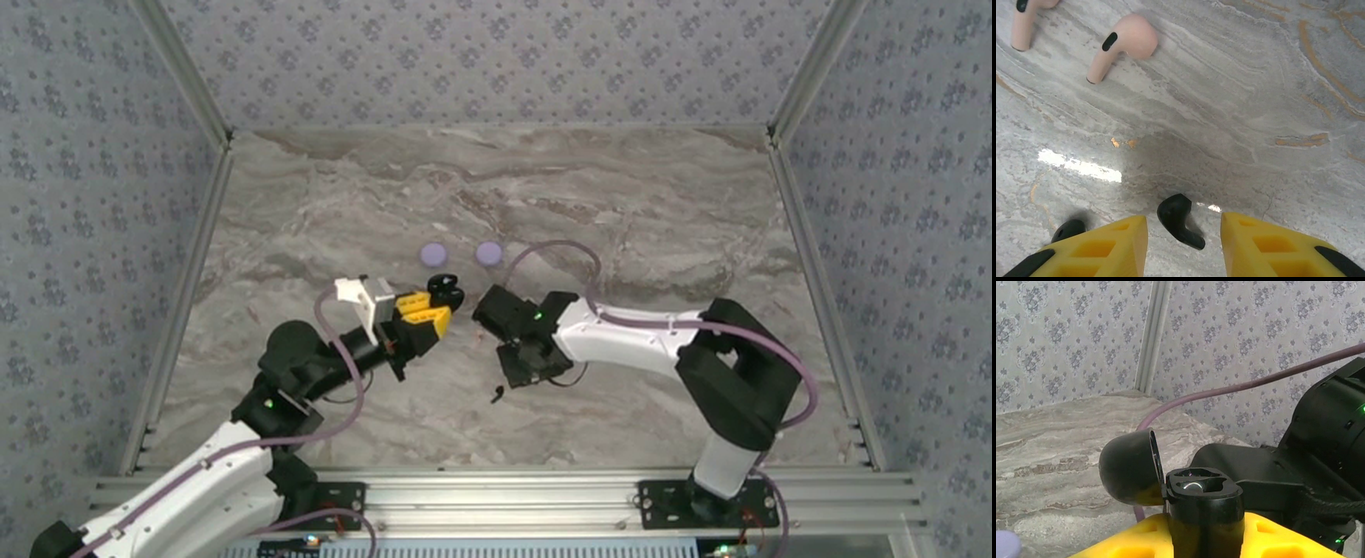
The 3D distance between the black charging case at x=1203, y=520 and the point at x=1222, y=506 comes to 0.006 meters.
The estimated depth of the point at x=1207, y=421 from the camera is 0.895 meters.
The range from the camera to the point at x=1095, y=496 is 0.460 meters.
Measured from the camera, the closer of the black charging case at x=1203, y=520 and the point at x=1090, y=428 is the black charging case at x=1203, y=520.
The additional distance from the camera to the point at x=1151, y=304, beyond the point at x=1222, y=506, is 0.814 meters.
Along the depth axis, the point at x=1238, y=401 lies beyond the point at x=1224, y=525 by 0.755 meters.
